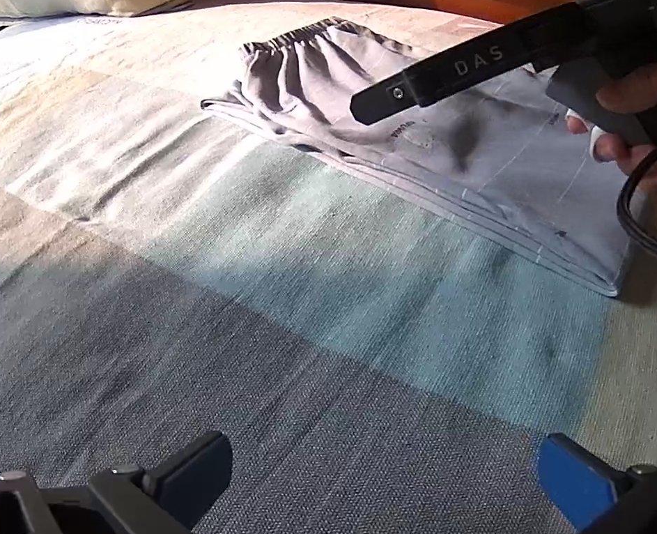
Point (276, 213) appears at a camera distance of twelve inches.
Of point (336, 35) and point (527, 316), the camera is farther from point (336, 35).
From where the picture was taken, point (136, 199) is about thirteen inches away.
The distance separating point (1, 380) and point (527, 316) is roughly eleven inches.
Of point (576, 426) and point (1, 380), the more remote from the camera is point (1, 380).
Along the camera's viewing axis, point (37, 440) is eight inches out.
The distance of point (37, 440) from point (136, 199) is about seven inches.
